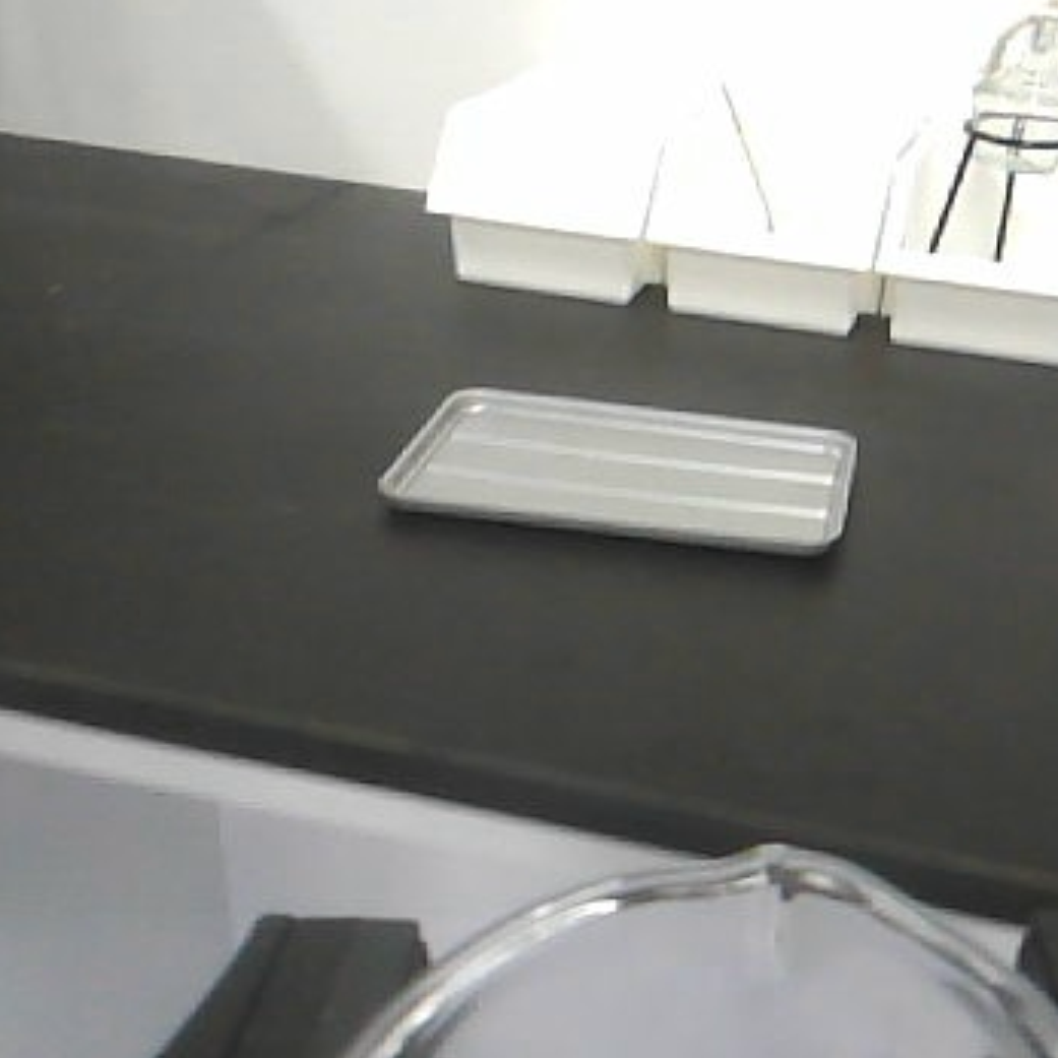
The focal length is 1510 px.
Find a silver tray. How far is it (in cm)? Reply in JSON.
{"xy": [498, 458], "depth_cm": 81.8}
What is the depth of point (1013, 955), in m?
0.520
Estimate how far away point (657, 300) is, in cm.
107.8
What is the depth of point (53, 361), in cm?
93.9
